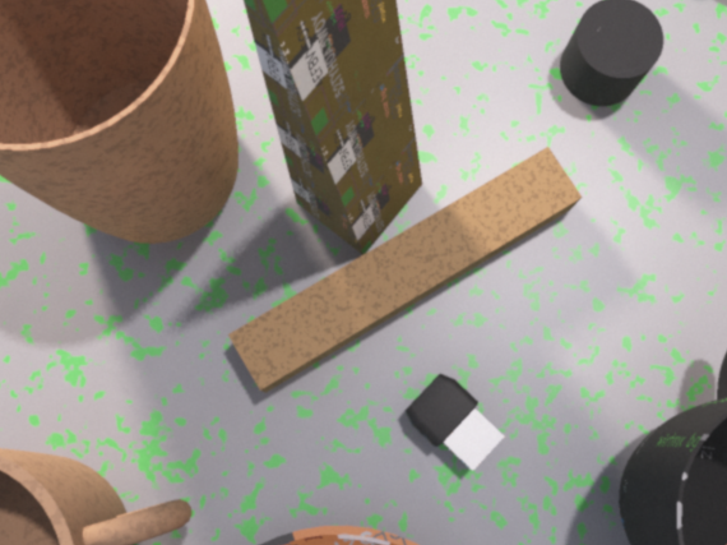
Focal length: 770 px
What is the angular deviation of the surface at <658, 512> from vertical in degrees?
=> 1°
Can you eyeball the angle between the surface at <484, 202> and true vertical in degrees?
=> 90°
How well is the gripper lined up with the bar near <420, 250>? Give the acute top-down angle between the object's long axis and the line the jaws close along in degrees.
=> 31°
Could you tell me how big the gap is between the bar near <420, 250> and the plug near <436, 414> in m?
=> 0.03 m
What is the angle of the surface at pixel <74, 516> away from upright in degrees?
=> 2°
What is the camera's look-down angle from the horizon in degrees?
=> 78°
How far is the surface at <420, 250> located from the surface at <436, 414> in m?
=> 0.07 m
